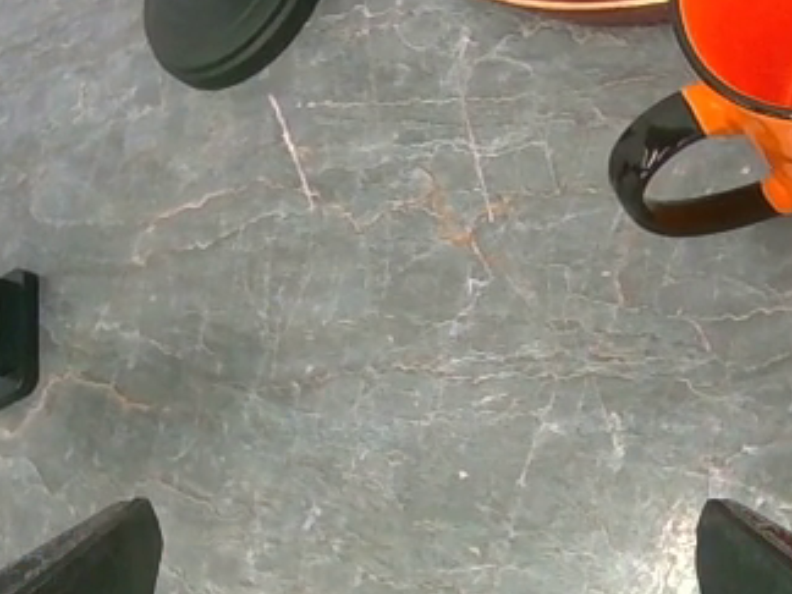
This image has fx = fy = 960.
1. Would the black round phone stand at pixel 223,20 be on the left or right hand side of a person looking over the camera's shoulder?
Left
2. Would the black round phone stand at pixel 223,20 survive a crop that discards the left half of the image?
No
